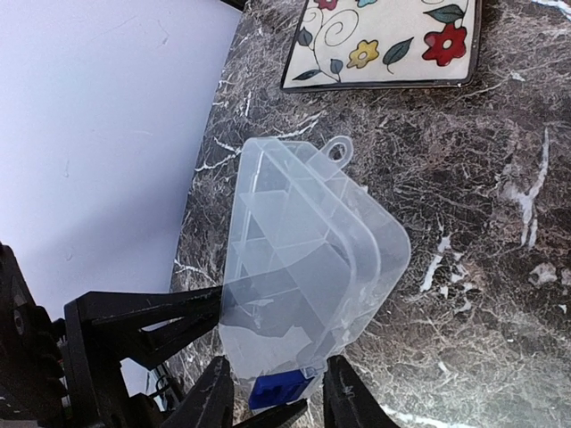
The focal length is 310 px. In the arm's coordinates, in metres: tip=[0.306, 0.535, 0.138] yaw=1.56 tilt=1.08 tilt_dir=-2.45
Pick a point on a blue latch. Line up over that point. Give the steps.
Blue latch: at (281, 390)
Where the gripper would land: (278, 370)
Offset right in the picture: about 0.002 m
Offset up in the picture: about -0.007 m
Picture right, in the arm's axes = (cos(yaw), sin(yaw)) = (cos(1.56), sin(1.56)) = (0.011, 1.000)
Picture up, in the arm's axes = (-sin(yaw), cos(yaw)) = (-1.000, 0.011)
Move = offset right * picture right + offset up * picture up = 0.002 * (0.011, 1.000) + (-0.007) * (-1.000, 0.011) = (0.007, 0.002) m
Target = tip + move = (0.306, 0.535) + (0.007, 0.002) = (0.313, 0.537) m
Length of the move = sqrt(0.007^2 + 0.002^2) = 0.007 m
Already lined up (within 0.02 m)? 0.007 < 0.02, so yes
